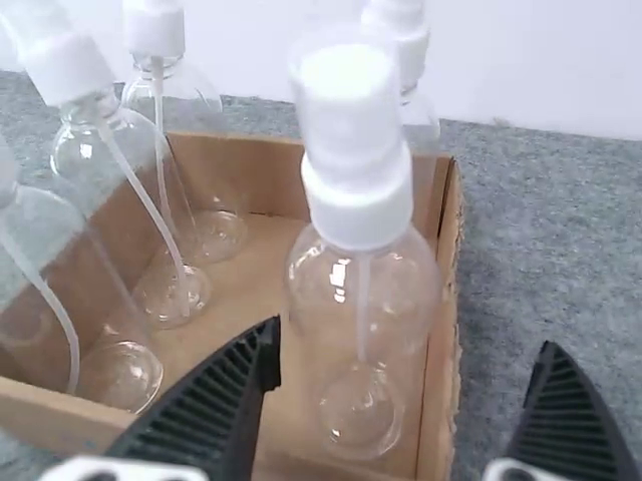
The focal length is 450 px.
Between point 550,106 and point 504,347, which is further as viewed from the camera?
point 550,106

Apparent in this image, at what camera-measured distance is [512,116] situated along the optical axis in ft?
1.34

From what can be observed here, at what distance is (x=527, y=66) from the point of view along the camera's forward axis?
0.37 metres

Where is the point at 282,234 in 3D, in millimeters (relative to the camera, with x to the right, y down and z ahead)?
(-34, -5, 316)

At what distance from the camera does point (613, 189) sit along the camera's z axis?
1.108 ft

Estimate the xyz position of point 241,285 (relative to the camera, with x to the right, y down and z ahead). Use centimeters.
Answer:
(-5.6, 2.8, 28.7)

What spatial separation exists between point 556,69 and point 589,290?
194 mm

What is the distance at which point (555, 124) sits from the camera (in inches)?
15.85

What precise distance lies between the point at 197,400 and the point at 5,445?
0.596 ft

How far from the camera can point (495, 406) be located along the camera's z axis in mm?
229

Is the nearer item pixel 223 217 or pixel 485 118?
pixel 223 217

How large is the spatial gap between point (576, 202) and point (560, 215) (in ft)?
0.06

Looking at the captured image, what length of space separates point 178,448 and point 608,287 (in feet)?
0.91

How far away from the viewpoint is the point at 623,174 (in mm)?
349

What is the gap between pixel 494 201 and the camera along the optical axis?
333 mm

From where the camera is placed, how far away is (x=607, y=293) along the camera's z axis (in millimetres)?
274

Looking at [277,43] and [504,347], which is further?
[277,43]

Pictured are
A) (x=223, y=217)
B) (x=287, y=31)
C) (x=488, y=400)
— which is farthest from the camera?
(x=287, y=31)

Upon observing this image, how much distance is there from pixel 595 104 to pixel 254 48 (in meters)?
0.31

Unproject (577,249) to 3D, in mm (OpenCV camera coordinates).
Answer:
(164, 5, 302)

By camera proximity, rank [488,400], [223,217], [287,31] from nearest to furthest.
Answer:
[488,400], [223,217], [287,31]

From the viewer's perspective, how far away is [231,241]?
30.5cm

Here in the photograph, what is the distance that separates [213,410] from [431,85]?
0.38 m
